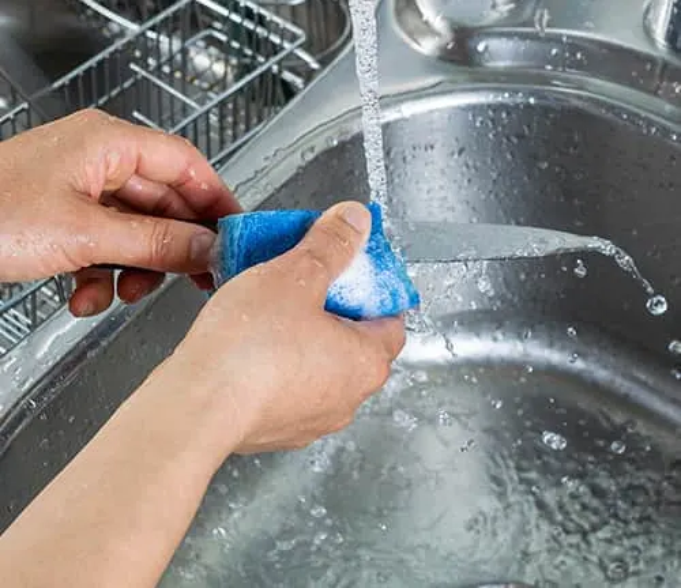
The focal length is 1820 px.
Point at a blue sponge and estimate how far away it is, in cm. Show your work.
Pixel: (347, 290)
Endpoints: (219, 230), (416, 293)
Size in the image = sqrt((416 - 219)^2 + (293 - 230)^2) = 207 px
Real size: about 10.0 cm
Depth = focal length * real size / size in the image = 1820 * 10.0 / 207 = 87.9 cm
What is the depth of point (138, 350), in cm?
102.8
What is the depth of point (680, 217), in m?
1.103
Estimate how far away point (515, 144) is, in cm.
114.5
